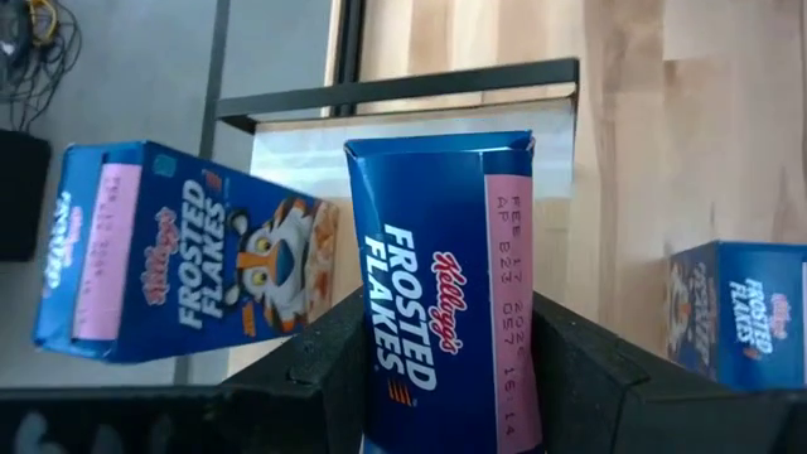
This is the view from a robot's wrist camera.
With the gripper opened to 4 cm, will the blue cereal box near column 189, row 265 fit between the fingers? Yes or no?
no
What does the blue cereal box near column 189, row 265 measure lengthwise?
12.3 cm
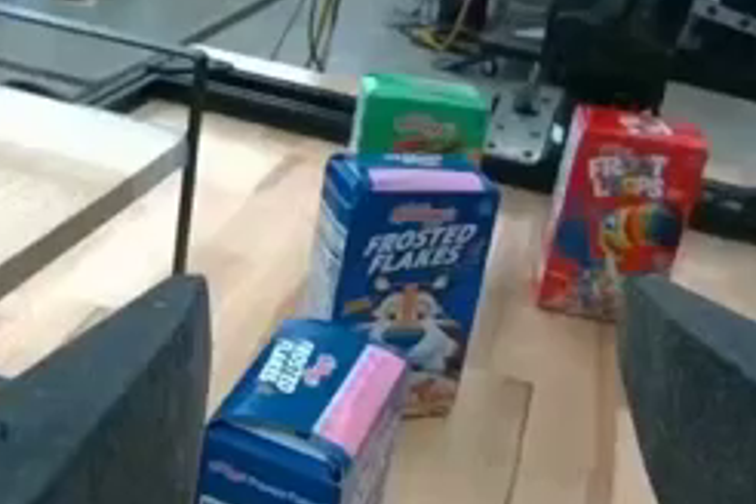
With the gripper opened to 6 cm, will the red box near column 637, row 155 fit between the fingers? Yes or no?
no
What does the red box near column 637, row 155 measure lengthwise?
12.3 cm
